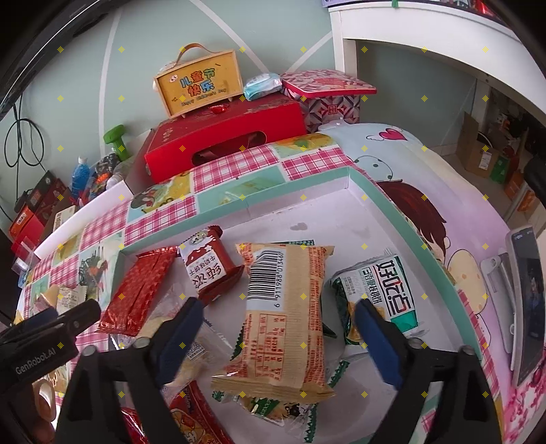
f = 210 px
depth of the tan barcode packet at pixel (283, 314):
10.4 cm
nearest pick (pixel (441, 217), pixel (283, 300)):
pixel (283, 300)
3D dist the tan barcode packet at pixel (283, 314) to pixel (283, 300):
0.8 cm
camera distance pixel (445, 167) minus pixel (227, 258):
6.2 cm
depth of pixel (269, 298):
10.8 cm
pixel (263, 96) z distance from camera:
42.2 cm
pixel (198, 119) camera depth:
39.2 cm
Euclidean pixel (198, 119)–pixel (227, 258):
38.5 cm
